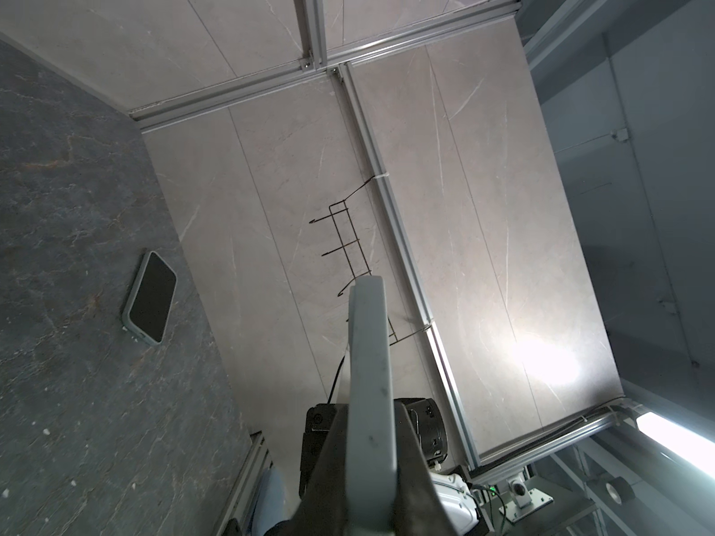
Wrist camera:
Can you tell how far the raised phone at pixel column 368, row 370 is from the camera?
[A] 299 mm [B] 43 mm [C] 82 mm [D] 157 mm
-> C
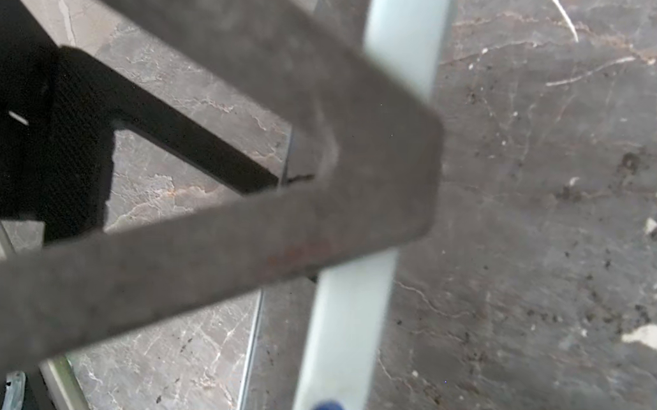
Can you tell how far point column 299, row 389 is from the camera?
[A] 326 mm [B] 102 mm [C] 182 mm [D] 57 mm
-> D
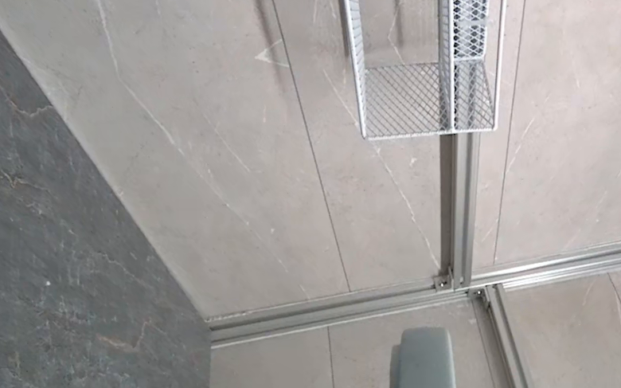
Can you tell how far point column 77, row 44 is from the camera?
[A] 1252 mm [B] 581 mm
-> B
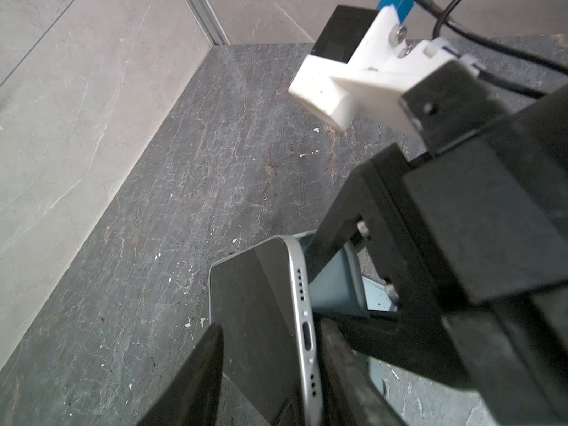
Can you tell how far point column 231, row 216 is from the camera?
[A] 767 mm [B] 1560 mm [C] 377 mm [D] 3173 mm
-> C
